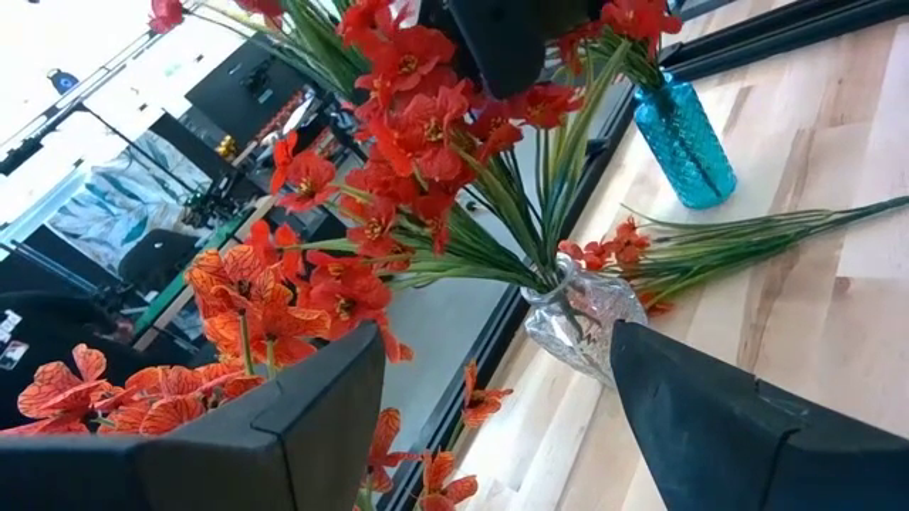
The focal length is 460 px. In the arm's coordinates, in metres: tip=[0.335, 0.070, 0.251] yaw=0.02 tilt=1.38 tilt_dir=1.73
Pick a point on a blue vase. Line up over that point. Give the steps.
Blue vase: pixel (671, 118)
Spot straight below the gripper: below the image
Offset right in the image ≈ 0.118 m
Offset up in the image ≈ 0.323 m
Image right, in the arm's axes = (cos(yaw), sin(yaw)) = (cos(0.02), sin(0.02)) = (1.000, 0.020)
Image up, in the arm's axes = (-sin(yaw), cos(yaw)) = (-0.020, 1.000)
Move = offset right × image right + offset up × image up = 0.118 × (1.000, 0.020) + 0.323 × (-0.020, 1.000) = (0.112, 0.325) m
New position = tip + move = (0.335, 0.070) + (0.112, 0.325) = (0.447, 0.395) m
Length of the move = √(0.112² + 0.325²) = 0.344 m
Lined up to begin with (within 0.02 m)? 0.344 ≥ 0.02, so no
